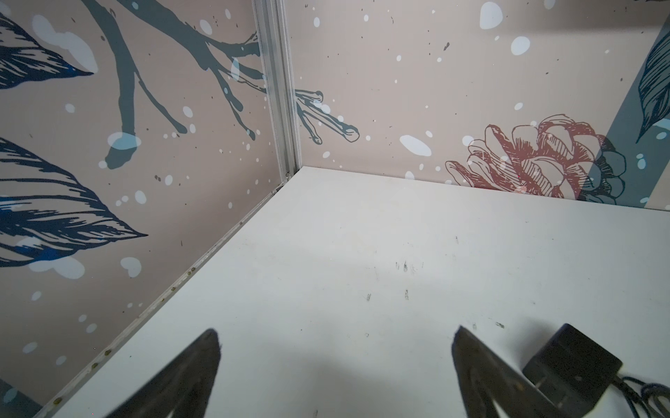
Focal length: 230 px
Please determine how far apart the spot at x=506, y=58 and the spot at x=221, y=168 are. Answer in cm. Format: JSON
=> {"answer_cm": 47.7}
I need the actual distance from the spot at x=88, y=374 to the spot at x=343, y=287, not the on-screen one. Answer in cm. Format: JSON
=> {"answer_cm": 27.5}
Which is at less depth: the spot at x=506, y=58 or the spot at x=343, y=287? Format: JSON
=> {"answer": "spot at x=343, y=287"}
